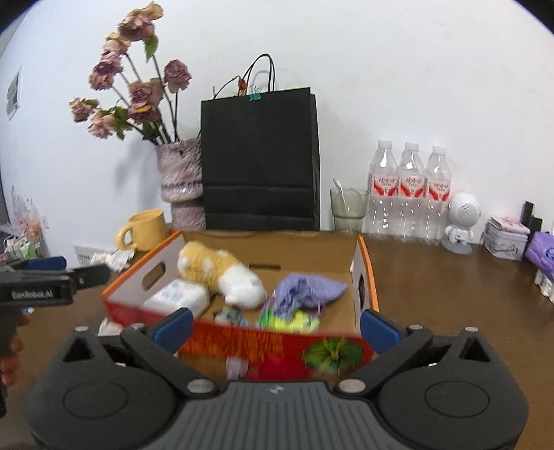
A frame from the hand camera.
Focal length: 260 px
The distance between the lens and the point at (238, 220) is 566 mm.
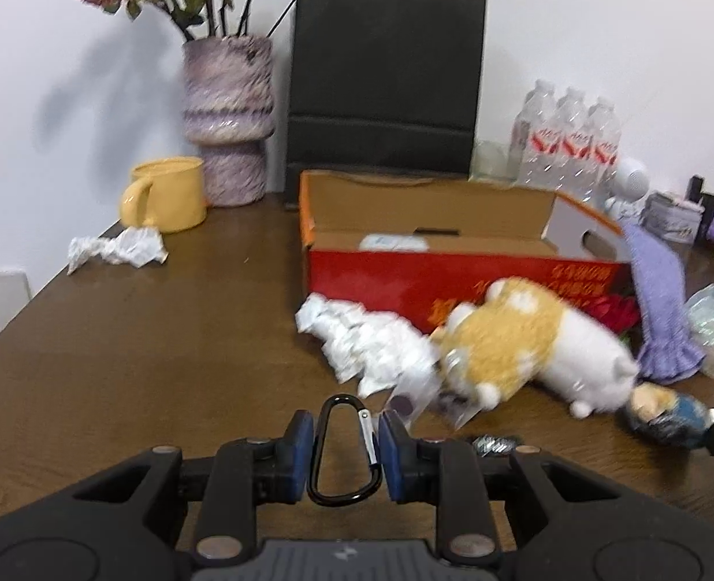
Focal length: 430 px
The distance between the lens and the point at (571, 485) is 78 mm.
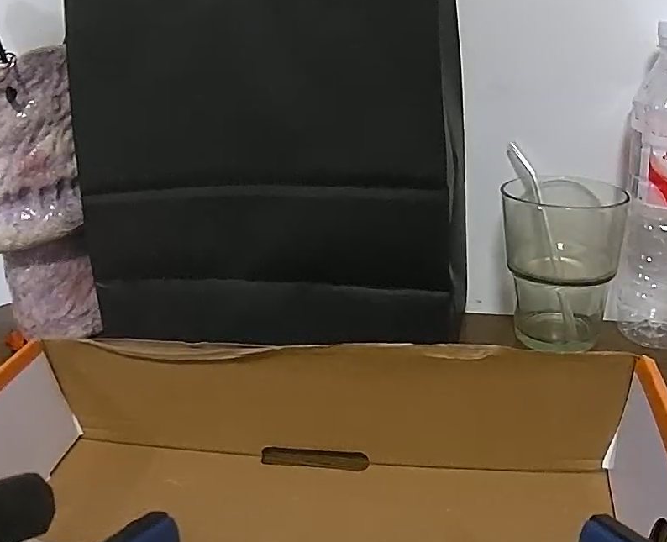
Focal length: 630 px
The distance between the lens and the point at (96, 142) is 396 mm.
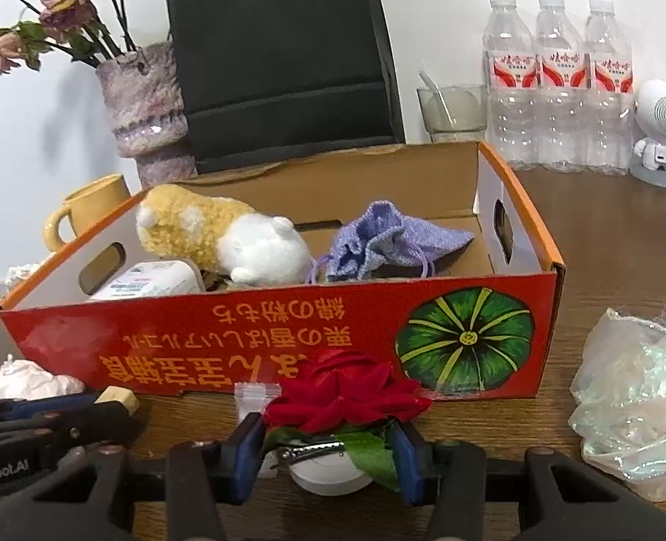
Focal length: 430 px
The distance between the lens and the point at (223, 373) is 207 mm.
